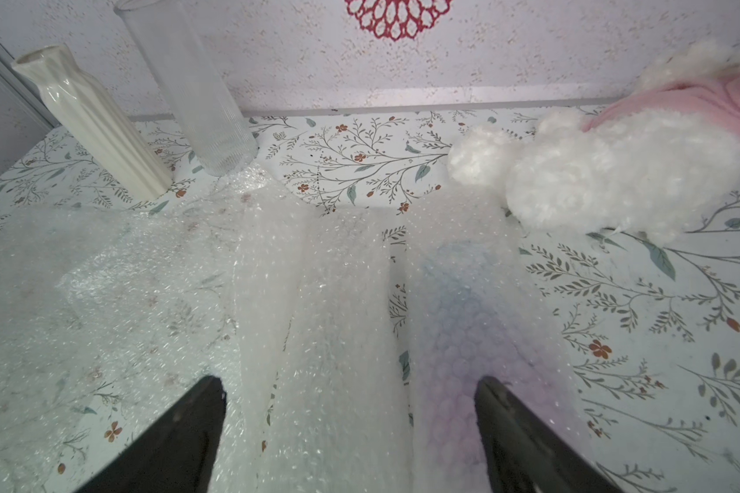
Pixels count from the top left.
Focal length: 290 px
What two moves in the plane at right angles to the fingers would put the TCP in line with the cream ribbed vase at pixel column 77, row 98? Tell me briefly. Slide 30.2 cm left and 6.2 cm up.
Is the bubble wrap at pixel column 482, row 328 sitting left or right of the fingertips? Tell me briefly. I'd say right.
In gripper-forward terms, how far away is the cream ribbed vase from the tips? Tell me briefly. Approx. 28.2 cm.
Tell me the along-axis distance from the gripper's tips to the bubble wrap at pixel column 482, row 328. Tell me briefly. 7.3 cm.
